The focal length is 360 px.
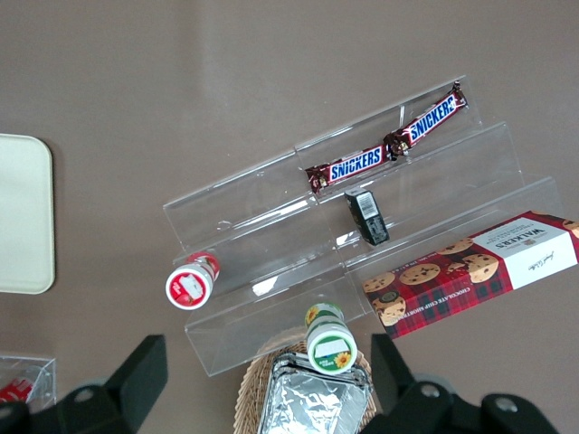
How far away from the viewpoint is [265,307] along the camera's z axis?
1.746 ft

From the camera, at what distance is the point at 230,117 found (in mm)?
563

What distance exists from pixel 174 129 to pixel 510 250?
1.596 feet

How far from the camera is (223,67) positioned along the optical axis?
55.3cm

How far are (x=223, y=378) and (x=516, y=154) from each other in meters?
0.621

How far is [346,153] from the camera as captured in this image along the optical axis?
1.879ft

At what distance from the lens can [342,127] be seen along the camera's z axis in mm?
569

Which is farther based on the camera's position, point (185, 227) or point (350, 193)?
point (185, 227)

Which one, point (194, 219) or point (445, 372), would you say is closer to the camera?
point (194, 219)

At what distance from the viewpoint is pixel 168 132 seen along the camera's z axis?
562mm

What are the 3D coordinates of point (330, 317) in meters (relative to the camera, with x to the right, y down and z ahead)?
(0.037, 0.107, 0.371)

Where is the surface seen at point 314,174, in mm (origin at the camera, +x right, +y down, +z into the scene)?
(27, -56, 508)

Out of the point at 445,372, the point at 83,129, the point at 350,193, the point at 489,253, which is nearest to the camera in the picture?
the point at 489,253

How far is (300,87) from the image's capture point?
55.9cm

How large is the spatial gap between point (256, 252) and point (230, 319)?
0.117 m

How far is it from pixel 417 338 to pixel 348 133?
37.1 centimetres

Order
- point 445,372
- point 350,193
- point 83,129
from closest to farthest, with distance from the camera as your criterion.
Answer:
point 350,193, point 83,129, point 445,372

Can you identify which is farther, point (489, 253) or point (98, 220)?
point (98, 220)

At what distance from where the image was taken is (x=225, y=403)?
635 mm

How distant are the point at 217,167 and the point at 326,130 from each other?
182mm

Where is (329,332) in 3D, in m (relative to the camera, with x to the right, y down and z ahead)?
(0.034, 0.115, 0.349)

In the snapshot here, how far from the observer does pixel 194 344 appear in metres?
0.477

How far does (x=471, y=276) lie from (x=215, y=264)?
305mm
